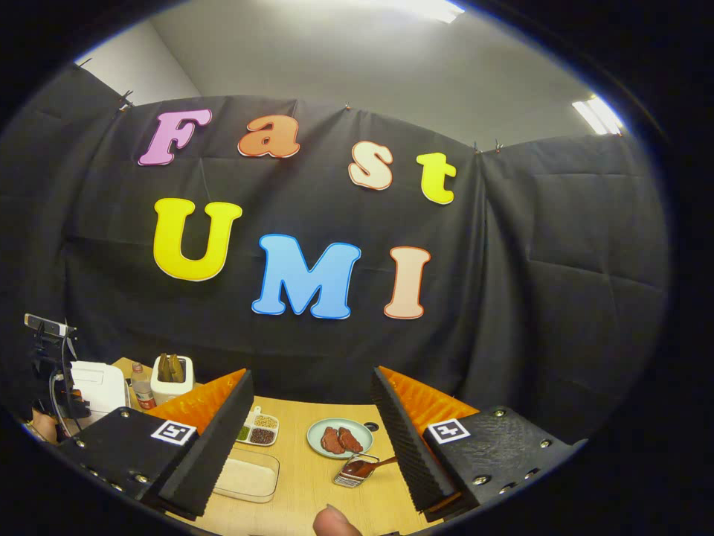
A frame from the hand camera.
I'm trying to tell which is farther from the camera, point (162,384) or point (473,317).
From the camera's viewpoint, the farther of point (162,384) and point (473,317) is point (473,317).
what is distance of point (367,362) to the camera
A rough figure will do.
Point (367,362) appears at a camera distance of 87 centimetres.
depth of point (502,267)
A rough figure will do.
The distance between the camera and point (502,267) comes out to 86 centimetres.
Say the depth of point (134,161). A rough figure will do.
The distance between the camera and point (134,161) comes out to 50 centimetres.
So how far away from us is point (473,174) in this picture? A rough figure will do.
Point (473,174) is at a depth of 102 centimetres.
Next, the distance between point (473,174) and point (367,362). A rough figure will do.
The vector from point (473,174) to point (367,362) has a length of 110 centimetres.
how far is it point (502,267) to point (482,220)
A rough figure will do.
From point (502,267) to point (482,220) it is 27 centimetres.
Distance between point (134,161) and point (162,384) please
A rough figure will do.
Point (162,384) lies at a distance from point (134,161) of about 89 centimetres.
